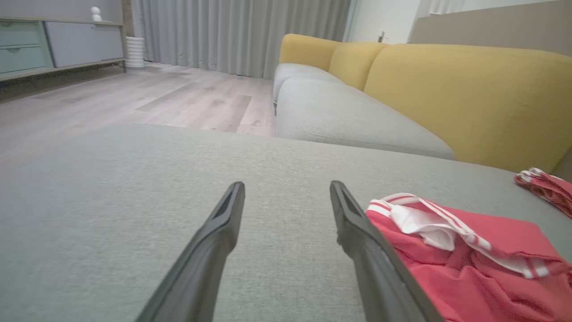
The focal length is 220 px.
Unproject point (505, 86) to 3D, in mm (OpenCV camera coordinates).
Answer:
(657, -255, 622)

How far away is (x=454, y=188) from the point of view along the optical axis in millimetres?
353

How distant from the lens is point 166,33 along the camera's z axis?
3202 millimetres

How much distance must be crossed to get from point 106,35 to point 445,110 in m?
2.889

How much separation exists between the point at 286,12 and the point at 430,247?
3809 millimetres

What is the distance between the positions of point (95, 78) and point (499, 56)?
9.877ft

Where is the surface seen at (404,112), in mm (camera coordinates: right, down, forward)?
(593, -296, 1087)

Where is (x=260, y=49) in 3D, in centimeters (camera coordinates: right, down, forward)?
(-40.6, -189.0, 336.4)

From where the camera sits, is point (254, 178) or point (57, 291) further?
point (254, 178)

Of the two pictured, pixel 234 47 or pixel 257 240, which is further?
pixel 234 47

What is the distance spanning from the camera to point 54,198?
0.222 meters

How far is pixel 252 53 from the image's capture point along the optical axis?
338.3 cm

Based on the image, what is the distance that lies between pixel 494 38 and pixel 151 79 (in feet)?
9.355

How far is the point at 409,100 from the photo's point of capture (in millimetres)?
1066

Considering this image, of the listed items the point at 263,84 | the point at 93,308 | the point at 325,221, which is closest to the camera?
the point at 93,308

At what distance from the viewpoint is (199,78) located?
277.5cm

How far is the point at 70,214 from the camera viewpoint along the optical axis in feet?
0.677

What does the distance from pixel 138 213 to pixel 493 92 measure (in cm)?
95.8

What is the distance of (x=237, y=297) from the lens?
0.167 meters

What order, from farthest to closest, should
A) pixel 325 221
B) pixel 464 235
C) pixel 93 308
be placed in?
1. pixel 325 221
2. pixel 464 235
3. pixel 93 308

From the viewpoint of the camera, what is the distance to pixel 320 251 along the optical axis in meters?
0.211

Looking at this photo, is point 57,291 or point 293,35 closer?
point 57,291

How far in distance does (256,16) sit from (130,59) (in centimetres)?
181.6
